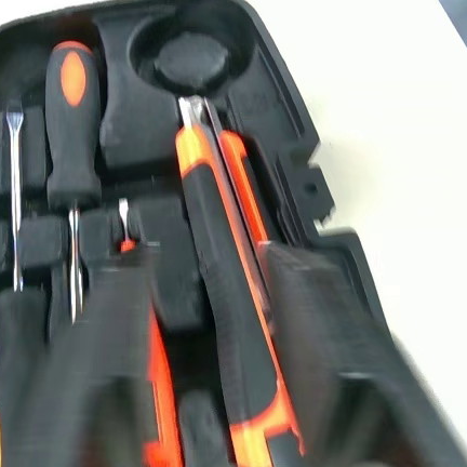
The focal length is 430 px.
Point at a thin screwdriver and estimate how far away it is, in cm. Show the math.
Pixel: (72, 95)
Edge pixels: (48, 181), (98, 181)
Apparent span = 98 − 48 = 50 px
Physical span ≈ 2.0 cm
Depth = focal length × physical span ÷ apparent span = 430 × 2.0 ÷ 50 = 17.2 cm
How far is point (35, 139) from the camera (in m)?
0.192
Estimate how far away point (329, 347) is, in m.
0.063
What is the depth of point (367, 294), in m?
0.137
